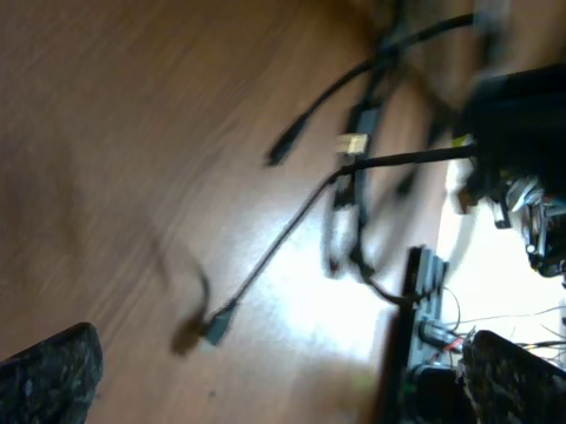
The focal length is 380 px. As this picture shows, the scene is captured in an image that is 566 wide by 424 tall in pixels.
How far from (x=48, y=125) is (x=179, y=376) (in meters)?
0.244

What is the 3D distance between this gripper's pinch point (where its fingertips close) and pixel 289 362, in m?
0.328

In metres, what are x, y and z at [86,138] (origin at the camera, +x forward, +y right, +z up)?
(0.343, -0.175, 0.066)

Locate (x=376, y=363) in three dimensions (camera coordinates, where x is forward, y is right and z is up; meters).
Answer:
(0.468, 0.116, -0.187)

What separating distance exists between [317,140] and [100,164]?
273 mm

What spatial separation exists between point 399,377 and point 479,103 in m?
0.420

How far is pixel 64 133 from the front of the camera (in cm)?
33.4

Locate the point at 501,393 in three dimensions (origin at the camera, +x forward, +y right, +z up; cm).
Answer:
(8.1, 4.8, -4.0)

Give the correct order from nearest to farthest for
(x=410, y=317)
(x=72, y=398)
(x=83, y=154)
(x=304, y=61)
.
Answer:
(x=72, y=398) → (x=83, y=154) → (x=410, y=317) → (x=304, y=61)

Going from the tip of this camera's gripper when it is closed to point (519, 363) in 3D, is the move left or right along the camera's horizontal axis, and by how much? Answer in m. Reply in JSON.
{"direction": "right", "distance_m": 0.047}

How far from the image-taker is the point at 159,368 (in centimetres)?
32.7

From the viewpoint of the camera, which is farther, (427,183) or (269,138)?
(427,183)

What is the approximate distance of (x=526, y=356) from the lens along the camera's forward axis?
0.076 meters

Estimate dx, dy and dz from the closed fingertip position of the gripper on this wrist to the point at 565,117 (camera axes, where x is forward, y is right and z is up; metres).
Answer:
(0.028, 0.092, 0.065)

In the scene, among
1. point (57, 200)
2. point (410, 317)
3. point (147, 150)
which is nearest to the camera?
point (57, 200)

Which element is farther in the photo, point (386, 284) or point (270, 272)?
point (386, 284)

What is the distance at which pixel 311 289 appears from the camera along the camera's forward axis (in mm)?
442

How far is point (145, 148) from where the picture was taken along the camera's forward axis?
37.2cm

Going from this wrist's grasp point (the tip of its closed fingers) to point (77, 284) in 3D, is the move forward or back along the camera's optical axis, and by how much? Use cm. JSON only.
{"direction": "forward", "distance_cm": 21.4}

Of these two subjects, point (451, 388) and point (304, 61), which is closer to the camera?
point (451, 388)

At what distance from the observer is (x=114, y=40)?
38.4 cm

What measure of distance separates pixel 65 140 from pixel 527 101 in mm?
341

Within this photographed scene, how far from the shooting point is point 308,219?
0.466 m

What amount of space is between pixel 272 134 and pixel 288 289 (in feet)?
0.610

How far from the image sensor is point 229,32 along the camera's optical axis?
18.61 inches

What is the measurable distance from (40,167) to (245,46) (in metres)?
0.283

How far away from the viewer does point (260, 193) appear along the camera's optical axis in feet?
1.426
